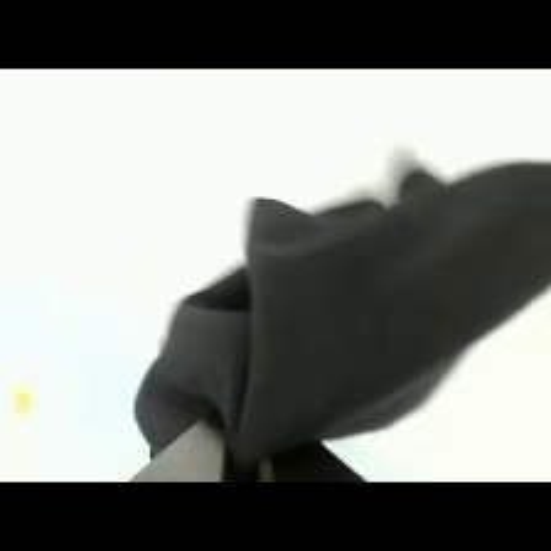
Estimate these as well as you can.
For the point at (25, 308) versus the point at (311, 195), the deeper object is the point at (25, 308).
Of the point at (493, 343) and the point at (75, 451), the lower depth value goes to the point at (493, 343).
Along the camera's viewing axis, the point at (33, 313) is 60.1 cm out.
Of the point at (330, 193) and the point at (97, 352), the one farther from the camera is the point at (97, 352).
